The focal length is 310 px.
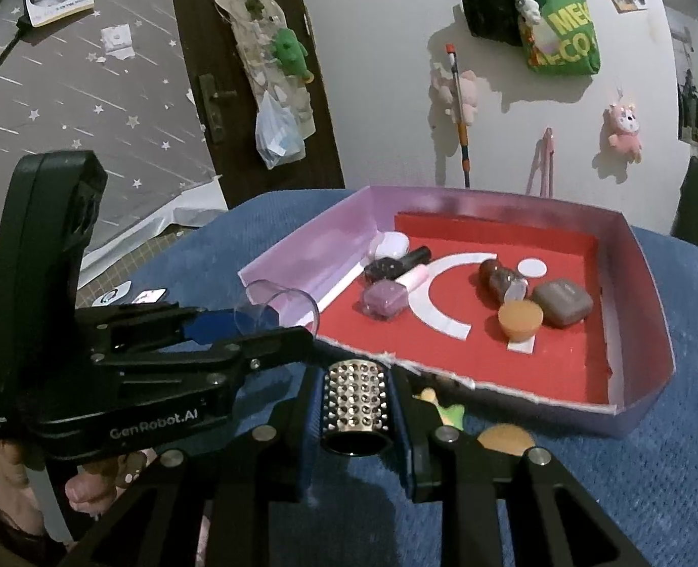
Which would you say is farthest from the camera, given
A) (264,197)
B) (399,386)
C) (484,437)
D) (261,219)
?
(264,197)

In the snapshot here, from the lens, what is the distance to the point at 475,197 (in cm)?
32.1

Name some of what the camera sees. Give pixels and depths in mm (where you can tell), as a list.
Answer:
- studded silver cylinder (355,403): 97 mm
- orange disc (507,439): 142 mm
- red-floored box (645,300)

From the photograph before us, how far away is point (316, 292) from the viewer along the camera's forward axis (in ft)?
1.083

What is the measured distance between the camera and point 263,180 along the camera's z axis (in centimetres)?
113.3

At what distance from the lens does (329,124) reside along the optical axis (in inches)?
58.00

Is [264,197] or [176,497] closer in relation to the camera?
[176,497]

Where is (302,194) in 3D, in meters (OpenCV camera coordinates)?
(-0.103, -0.198, 0.665)

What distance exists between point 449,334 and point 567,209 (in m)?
0.194

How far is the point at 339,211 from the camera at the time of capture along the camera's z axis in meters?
0.355

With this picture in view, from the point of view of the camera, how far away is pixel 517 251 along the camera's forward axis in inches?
12.25

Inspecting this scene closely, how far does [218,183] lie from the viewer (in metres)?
0.900

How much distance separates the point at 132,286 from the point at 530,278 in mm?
615

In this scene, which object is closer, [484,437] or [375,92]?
[484,437]

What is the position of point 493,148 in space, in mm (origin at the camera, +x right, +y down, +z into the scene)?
(648, -616, 1196)

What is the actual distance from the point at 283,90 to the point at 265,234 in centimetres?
93.4

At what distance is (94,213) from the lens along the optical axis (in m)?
0.123

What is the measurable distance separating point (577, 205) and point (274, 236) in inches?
17.05
